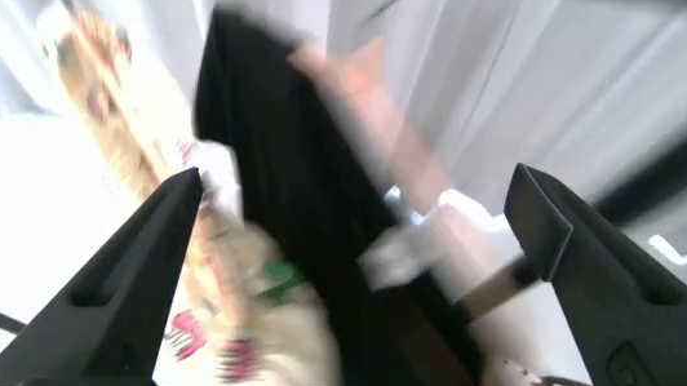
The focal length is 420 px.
What's the camera depth reading for point (382, 78)? (in m) Digits only. -> 0.929
Tell me how far into the scene point (679, 218) sits, measured from the camera. (in m) Digits only. -> 1.165
What depth does the camera see point (539, 163) at? (in m) Digits only. -> 1.078
What's the 3D distance point (539, 163) to point (499, 261)? (in m) Digits only. -> 0.344
What's the depth to point (612, 47)? (in m) Digits only. -> 0.756
need distance point (382, 78) to point (583, 94)
(in m) Digits only. -> 0.407
Distance of point (499, 261) from the lens? (in m) Digits only. -> 1.275
